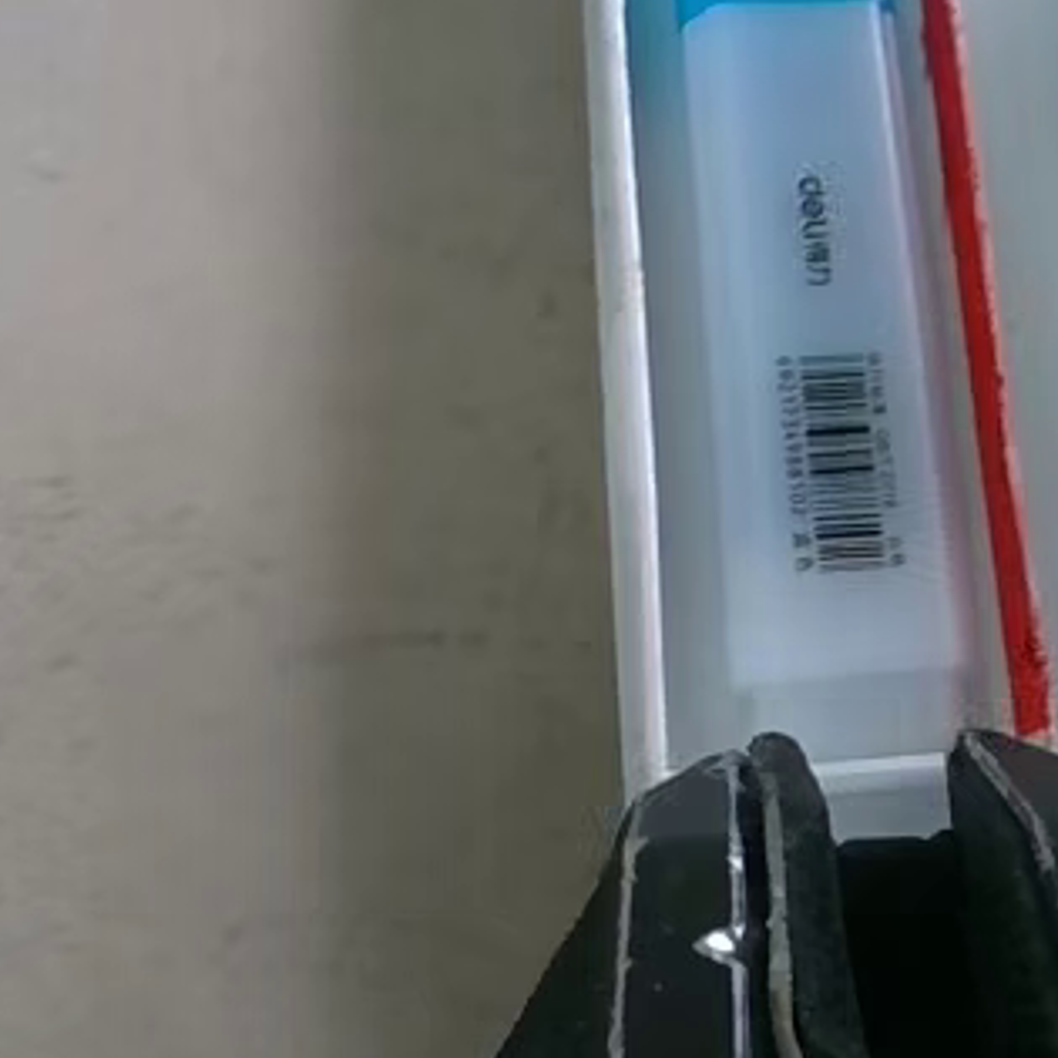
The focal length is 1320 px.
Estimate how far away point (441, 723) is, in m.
0.13
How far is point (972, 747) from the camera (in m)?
0.09
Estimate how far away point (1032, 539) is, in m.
0.13
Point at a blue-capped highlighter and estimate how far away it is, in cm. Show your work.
Position in the image: (848, 653)
Edges: (703, 303), (920, 286)
Size in the image = sqrt((920 - 703)^2 + (303 - 286)^2) = 218 px
Real size ≈ 2.2 cm
Distance = focal length * real size / size in the image = 1320 * 2.2 / 218 = 13.3 cm
